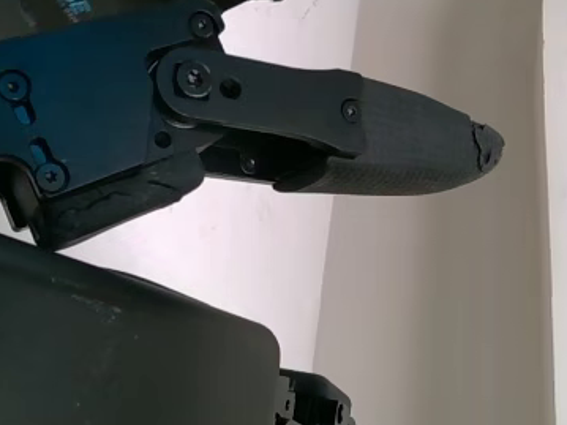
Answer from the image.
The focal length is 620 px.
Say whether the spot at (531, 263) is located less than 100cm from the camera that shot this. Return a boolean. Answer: True
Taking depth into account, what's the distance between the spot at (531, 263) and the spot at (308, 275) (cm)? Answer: 30.7cm.
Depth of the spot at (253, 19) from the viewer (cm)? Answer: 51.0cm.
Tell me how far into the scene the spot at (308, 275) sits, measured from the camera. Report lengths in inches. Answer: 27.9in.
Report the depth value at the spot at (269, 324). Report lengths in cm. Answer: 58.5cm.
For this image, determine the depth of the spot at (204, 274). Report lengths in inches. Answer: 17.6in.
